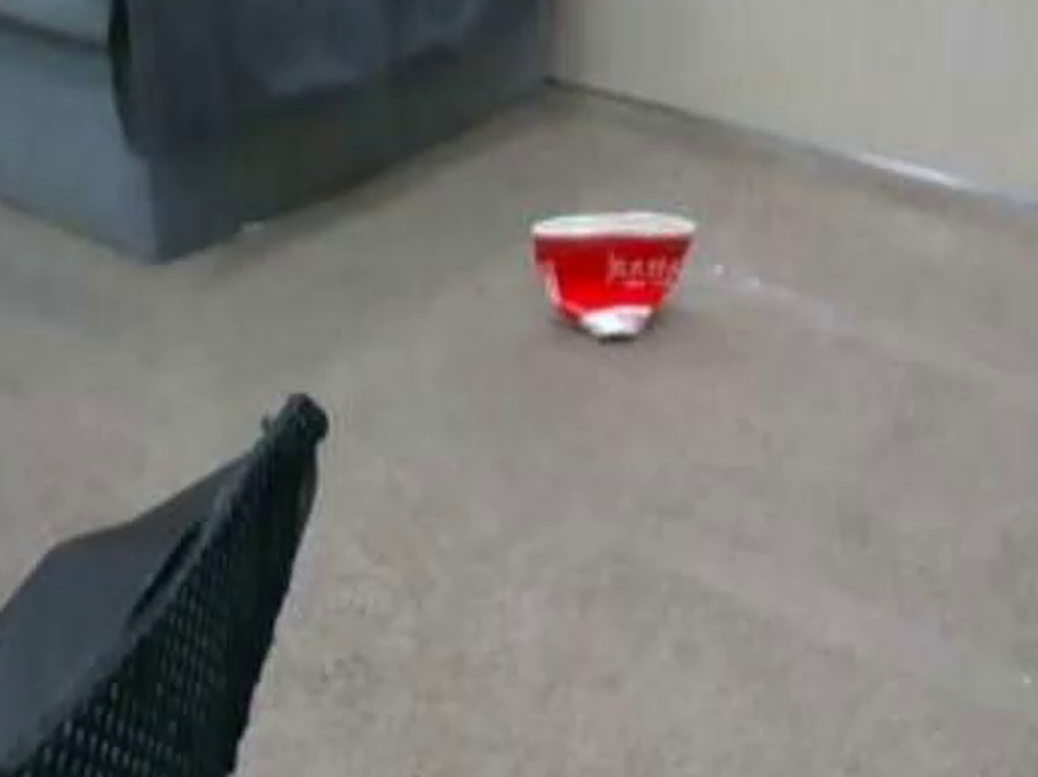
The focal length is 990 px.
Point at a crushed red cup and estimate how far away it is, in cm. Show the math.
Position in the image: (613, 266)
Edges: (543, 275), (679, 275)
Span in the image = 679 − 543 = 136 px
Real span ≈ 13.6 cm
Distance = focal length × real span ÷ span in the image = 990 × 13.6 ÷ 136 = 99.0 cm
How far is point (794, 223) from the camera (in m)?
1.23
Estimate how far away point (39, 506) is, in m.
0.72
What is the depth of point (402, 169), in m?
1.28
